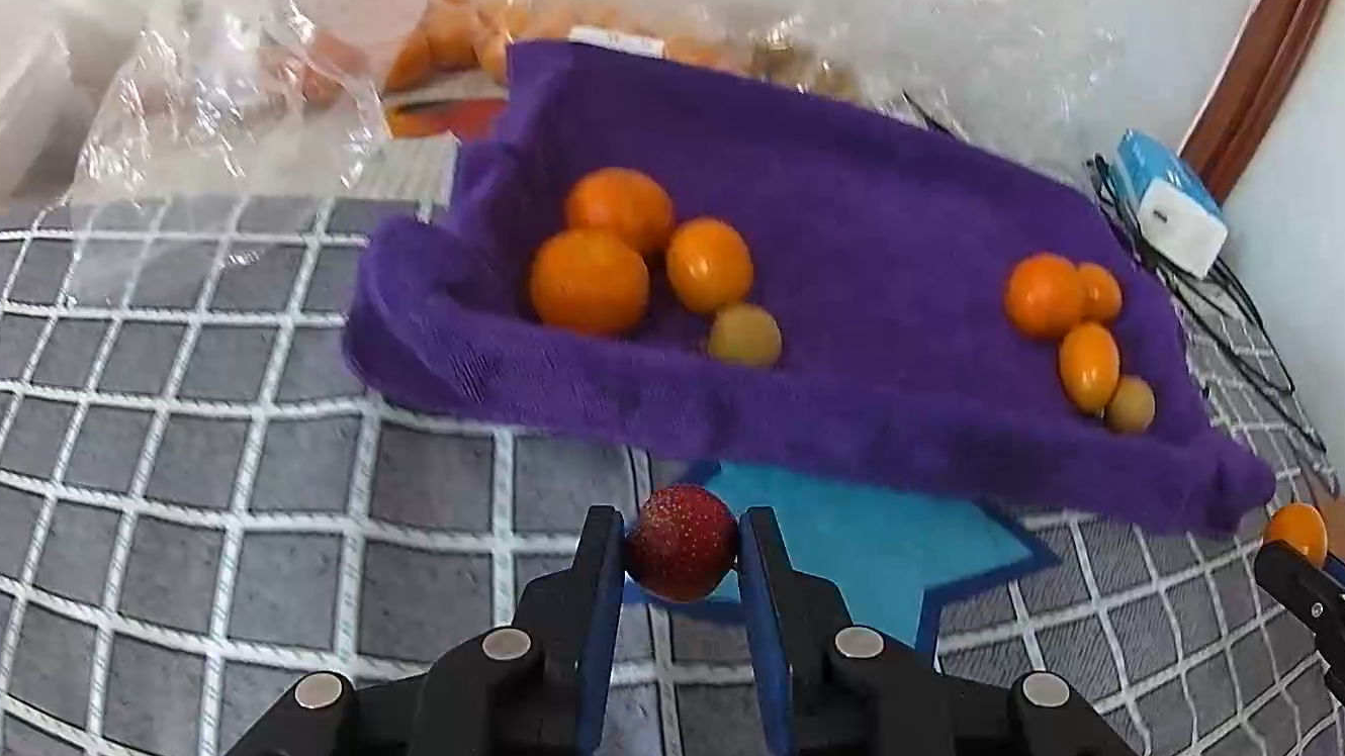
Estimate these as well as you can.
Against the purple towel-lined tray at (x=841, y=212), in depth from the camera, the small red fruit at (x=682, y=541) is closer.
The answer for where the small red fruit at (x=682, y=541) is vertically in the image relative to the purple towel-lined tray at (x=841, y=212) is down.
